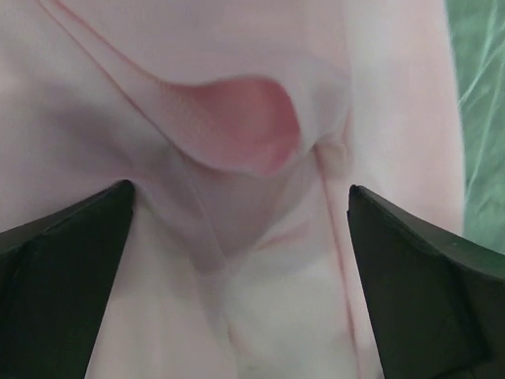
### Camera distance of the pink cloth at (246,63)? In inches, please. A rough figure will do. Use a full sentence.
In camera coordinates, the pink cloth at (246,63) has a depth of 6 inches.

